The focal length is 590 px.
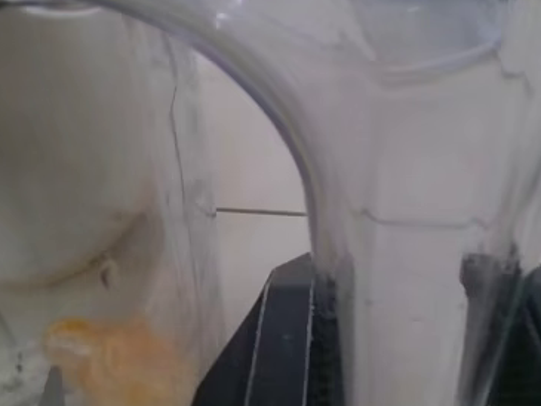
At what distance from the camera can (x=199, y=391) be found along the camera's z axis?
0.064 meters

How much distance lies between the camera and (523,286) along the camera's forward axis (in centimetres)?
7.1

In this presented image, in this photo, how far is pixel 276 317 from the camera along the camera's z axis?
2.78 inches

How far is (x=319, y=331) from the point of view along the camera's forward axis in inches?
2.81

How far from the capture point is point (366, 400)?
76 mm

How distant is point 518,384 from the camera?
0.069 m

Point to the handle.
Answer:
(415, 362)

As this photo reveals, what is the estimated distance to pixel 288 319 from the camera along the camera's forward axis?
0.230 feet
